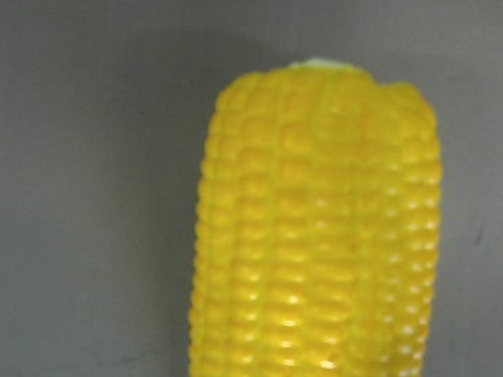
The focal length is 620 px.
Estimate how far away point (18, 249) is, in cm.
16.1
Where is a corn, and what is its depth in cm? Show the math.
Position in the image: (314, 264)
Edge pixels: (192, 302), (429, 318)
Apparent size = √((429 − 192)² + (318 − 302)²) = 238 px
True size ≈ 4.9 cm
Distance = focal length × true size ÷ apparent size = 620 × 4.9 ÷ 238 = 12.8 cm
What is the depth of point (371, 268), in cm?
12.1
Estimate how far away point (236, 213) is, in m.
0.12
